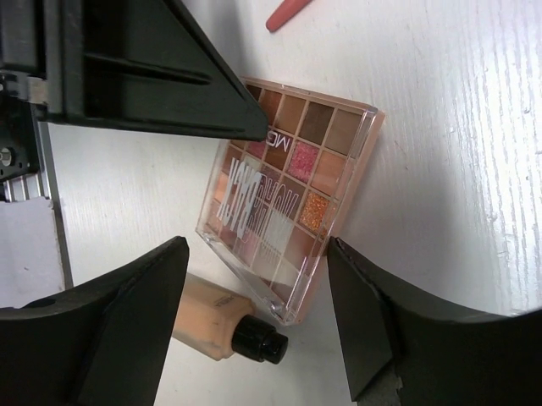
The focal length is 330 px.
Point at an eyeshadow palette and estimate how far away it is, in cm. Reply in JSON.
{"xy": [281, 190], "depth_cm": 17.4}
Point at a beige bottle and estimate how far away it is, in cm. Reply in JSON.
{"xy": [217, 323], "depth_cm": 19.8}
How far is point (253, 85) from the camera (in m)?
0.195
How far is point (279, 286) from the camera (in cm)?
17.3
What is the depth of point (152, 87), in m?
0.132
